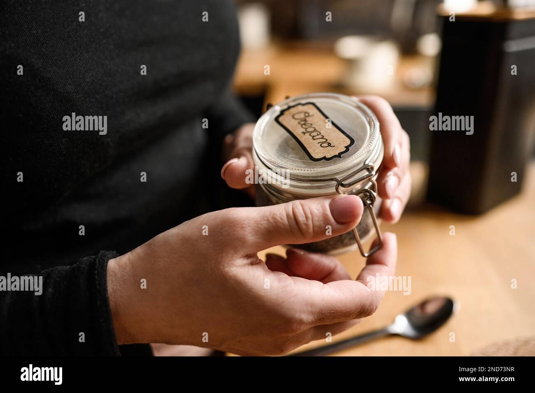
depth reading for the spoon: 36 centimetres
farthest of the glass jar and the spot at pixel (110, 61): The spot at pixel (110, 61)
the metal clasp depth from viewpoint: 30 centimetres
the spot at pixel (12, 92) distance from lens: 31 centimetres
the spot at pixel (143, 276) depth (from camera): 29 centimetres
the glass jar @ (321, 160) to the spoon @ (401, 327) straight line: 14 centimetres
